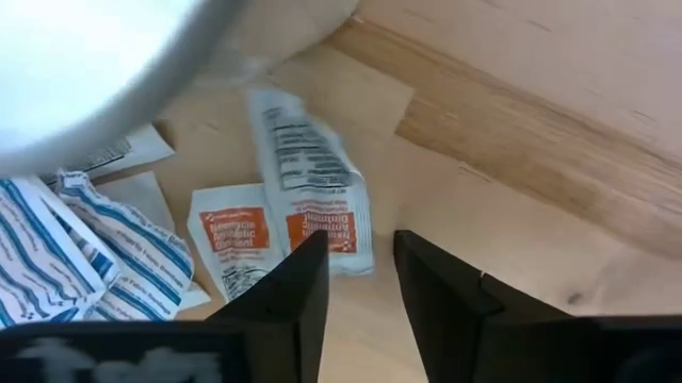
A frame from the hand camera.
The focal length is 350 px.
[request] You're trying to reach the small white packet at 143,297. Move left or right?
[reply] left
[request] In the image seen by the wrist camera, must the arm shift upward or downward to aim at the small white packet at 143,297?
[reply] down
